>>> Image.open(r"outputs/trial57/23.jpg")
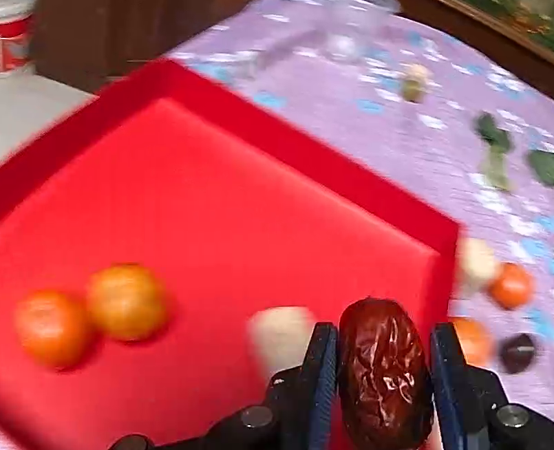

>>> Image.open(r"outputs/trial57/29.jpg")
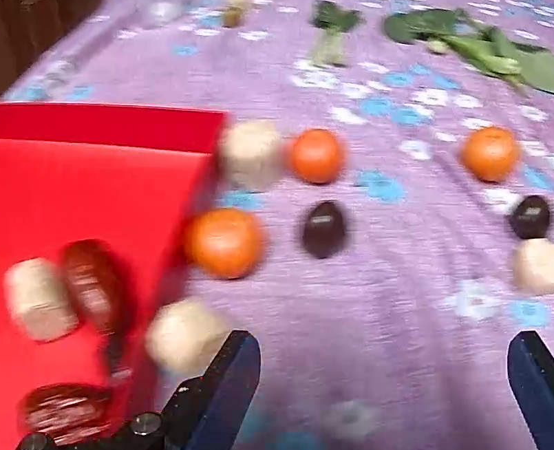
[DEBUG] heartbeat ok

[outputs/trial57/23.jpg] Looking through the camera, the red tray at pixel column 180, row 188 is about 24.7 centimetres away.
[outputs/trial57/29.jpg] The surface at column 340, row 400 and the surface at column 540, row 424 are 9.5 centimetres apart.
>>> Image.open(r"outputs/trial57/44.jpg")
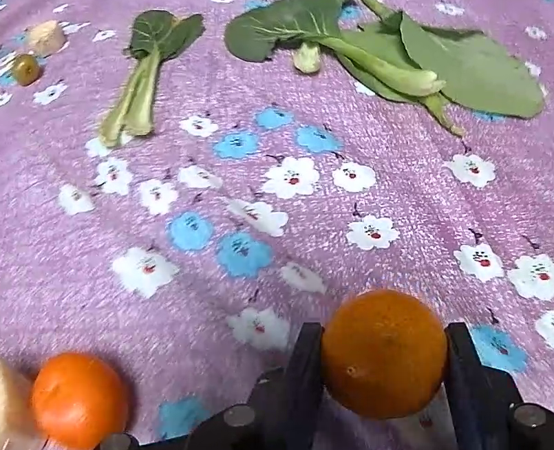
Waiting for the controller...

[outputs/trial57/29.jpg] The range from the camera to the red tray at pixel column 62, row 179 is 25.5 centimetres.
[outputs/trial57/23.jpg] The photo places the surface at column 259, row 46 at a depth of 38.9 centimetres.
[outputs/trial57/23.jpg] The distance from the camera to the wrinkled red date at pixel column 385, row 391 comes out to 10.4 centimetres.
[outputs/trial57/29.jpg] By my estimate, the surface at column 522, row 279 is 18.2 centimetres from the camera.
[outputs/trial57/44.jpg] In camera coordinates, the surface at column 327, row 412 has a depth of 12.7 centimetres.
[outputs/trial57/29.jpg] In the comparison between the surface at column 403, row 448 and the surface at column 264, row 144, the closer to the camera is the surface at column 403, row 448.
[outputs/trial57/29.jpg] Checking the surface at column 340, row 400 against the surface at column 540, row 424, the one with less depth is the surface at column 540, row 424.
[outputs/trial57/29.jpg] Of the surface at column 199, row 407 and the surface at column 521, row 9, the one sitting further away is the surface at column 521, row 9.
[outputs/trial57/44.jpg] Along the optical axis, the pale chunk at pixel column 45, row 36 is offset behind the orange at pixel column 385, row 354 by 18.8 centimetres.
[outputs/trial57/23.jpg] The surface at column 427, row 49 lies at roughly 57.4 centimetres from the camera.
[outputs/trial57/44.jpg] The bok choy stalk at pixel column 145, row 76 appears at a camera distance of 24.5 centimetres.
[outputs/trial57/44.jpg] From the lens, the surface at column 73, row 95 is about 25.1 centimetres away.
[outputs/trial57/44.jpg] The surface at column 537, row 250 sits 15.7 centimetres from the camera.
